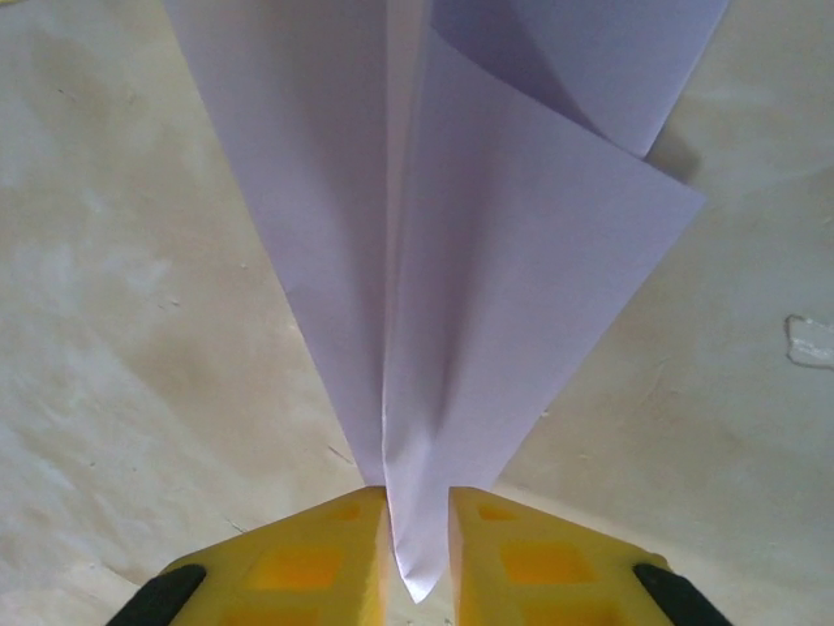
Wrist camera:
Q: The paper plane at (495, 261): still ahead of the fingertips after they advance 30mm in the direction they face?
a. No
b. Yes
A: a
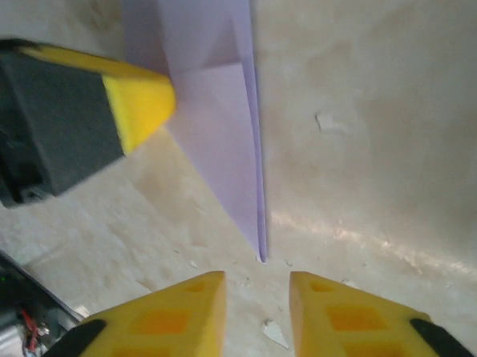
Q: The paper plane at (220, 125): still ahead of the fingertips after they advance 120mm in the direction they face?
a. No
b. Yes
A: a
